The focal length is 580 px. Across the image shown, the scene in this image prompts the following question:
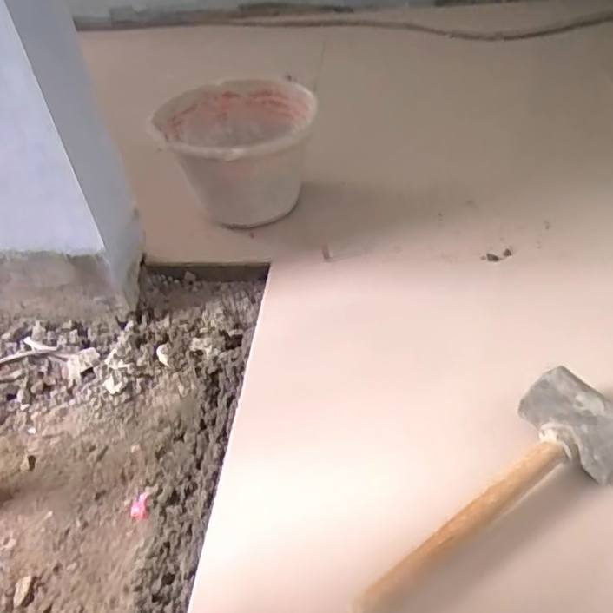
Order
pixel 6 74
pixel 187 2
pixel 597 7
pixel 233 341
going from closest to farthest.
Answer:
pixel 6 74, pixel 233 341, pixel 597 7, pixel 187 2

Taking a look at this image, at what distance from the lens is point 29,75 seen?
0.557 metres

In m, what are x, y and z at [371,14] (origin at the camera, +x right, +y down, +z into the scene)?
(0.166, -0.748, 1.497)

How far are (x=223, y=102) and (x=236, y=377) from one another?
1.526 feet

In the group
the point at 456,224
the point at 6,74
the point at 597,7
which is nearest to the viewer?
the point at 6,74

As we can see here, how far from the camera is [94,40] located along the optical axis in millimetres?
1385

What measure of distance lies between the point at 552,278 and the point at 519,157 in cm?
93.3

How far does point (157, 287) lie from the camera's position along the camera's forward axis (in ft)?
2.748

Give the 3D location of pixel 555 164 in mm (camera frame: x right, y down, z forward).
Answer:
(665, -380, 1563)

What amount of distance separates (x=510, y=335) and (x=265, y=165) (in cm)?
36.7

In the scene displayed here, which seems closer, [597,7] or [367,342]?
[367,342]

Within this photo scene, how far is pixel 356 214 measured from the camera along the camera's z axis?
92.1cm

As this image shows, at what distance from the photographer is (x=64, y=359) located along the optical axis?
76.7 cm

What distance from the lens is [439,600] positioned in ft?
1.622

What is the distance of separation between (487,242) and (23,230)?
60.9 centimetres

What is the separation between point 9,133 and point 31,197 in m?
0.085

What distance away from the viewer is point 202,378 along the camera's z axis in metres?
0.725

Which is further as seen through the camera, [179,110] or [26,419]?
[179,110]

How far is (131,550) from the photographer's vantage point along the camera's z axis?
59.6 cm

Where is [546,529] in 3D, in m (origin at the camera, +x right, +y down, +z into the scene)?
(0.216, 0.201, 0.526)

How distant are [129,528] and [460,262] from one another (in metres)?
0.531

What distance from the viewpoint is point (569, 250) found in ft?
2.668
